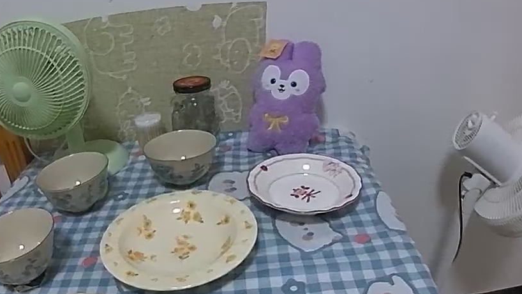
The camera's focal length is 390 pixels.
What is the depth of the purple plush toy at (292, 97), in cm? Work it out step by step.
Real size ~ 12.1 cm
Edges: (253, 93), (318, 100)
Size in pixels = sqrt((318 - 253)**2 + (100 - 93)**2) = 65 px
Depth = focal length * real size / size in pixels = 390 * 12.1 / 65 = 72.6 cm
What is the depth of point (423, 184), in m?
0.94
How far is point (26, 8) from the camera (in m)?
0.63
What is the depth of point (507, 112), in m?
0.83
